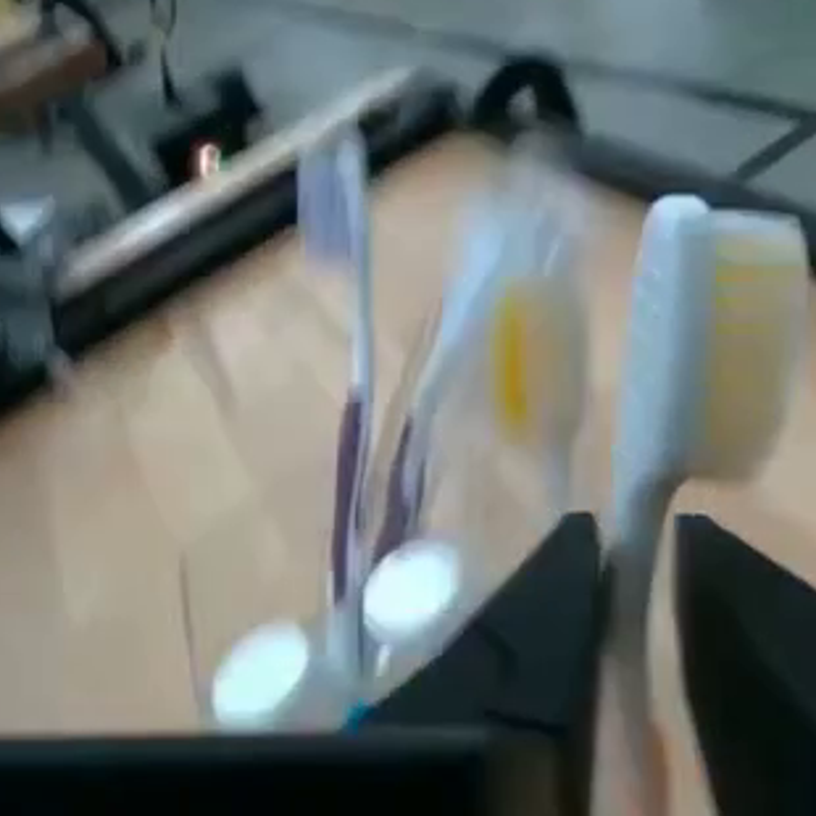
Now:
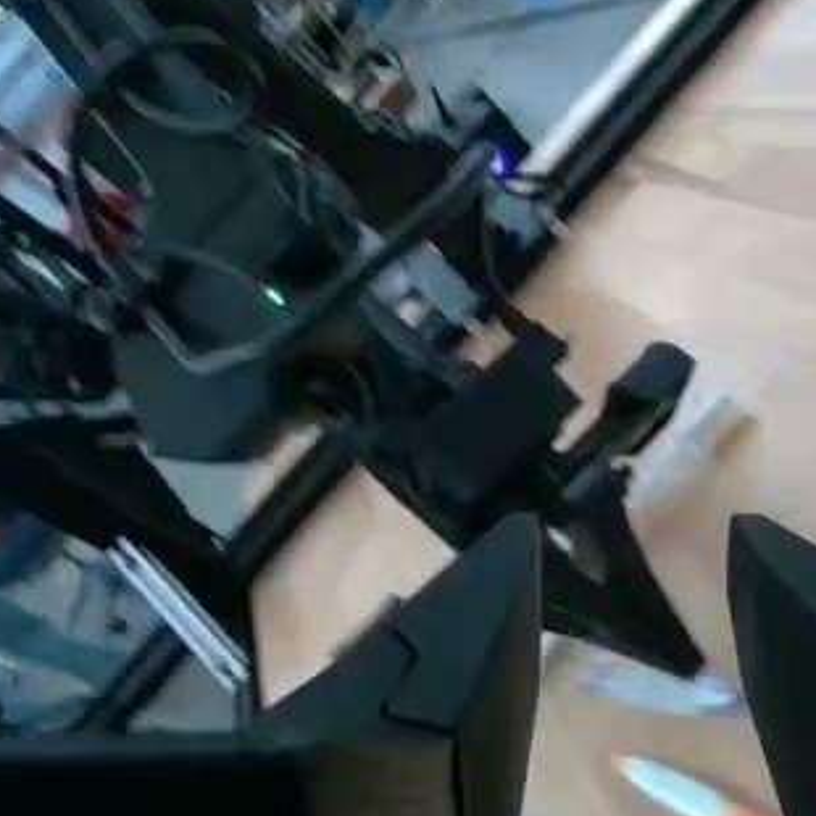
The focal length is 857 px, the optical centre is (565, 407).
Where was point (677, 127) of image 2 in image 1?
[250, 288]
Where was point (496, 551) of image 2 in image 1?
on the gripper
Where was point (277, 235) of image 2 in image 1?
moved
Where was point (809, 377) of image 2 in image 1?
out of view
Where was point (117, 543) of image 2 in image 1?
out of view
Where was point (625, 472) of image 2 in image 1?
out of view
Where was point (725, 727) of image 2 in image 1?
out of view
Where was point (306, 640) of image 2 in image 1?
out of view
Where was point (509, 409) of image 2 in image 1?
out of view
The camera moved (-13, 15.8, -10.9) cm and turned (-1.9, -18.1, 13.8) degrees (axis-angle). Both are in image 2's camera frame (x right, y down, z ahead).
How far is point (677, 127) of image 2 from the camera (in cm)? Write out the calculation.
Same point in image 1: (250, 288)
Lens distortion: small
Without the rotation = (250, 288) rotated by (1.9, 18.1, -13.8) degrees = (510, 310)
Disparity in y = 310 - 127 = 183 px
Pixels from centre = 310 - 407 = -97 px
Depth = (focal length · move down - pixels from centre · move ahead) / disparity = (857 · 15.8 - (-97) · (-10.9)) / 183 = (13540.6 - 1057.3) / 183 = 12483.3 / 183 = 68.2 cm
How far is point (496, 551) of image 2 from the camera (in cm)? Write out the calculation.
Same point in image 1: it moves with the camera, so can't triangulate
Estimated depth ≈ 9.0 cm
